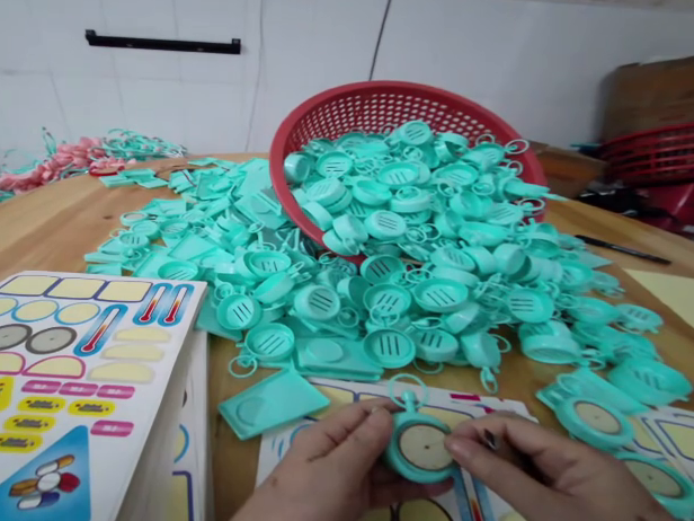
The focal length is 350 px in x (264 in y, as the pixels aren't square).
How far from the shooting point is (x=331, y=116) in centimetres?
54.2

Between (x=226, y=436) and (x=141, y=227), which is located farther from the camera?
(x=141, y=227)

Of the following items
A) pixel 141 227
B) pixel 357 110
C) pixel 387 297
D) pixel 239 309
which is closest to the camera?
pixel 239 309

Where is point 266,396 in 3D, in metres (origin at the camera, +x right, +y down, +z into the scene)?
(-0.071, 0.157, 0.303)

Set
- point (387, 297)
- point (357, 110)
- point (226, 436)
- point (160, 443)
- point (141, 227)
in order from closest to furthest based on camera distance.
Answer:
point (160, 443) → point (226, 436) → point (387, 297) → point (141, 227) → point (357, 110)

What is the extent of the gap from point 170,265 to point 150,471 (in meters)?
0.28

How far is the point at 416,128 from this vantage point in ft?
1.77

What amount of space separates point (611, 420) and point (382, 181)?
368 mm

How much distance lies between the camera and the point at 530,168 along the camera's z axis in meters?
0.57

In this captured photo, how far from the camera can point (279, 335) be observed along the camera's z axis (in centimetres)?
35.8

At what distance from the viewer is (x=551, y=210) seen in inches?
34.88

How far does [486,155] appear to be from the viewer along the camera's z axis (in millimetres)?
569

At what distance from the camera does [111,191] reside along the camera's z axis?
0.65 metres

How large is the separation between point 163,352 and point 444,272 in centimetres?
29.8

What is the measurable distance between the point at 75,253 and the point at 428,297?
479 mm

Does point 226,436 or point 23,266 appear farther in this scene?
point 23,266

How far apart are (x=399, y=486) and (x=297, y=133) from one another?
0.52 m

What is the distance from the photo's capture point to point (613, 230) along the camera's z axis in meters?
0.87

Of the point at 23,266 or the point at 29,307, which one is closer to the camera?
the point at 29,307

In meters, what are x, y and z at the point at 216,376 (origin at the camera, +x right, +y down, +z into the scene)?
(-0.123, 0.145, 0.316)

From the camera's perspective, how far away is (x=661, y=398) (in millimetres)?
411

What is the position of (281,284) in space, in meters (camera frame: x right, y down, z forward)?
(-0.069, 0.033, 0.363)

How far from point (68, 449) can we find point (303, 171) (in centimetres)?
44.0
